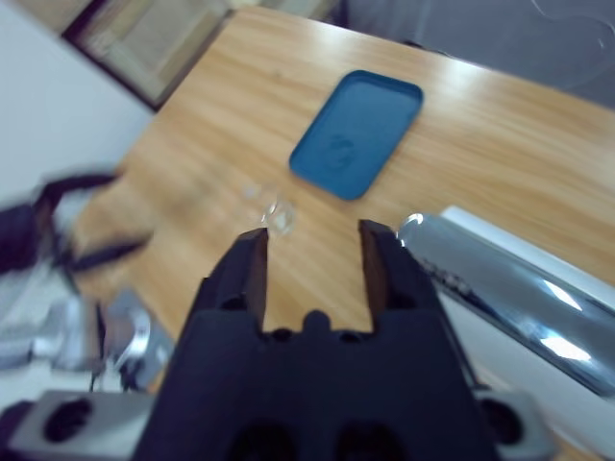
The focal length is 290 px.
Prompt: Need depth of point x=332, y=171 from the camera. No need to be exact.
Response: Approximately 0.51 meters

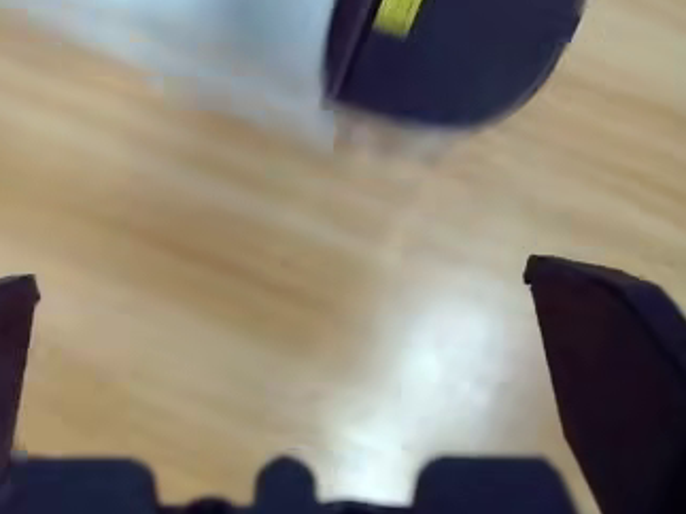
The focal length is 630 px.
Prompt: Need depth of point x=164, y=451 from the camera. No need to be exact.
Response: Approximately 0.41 meters

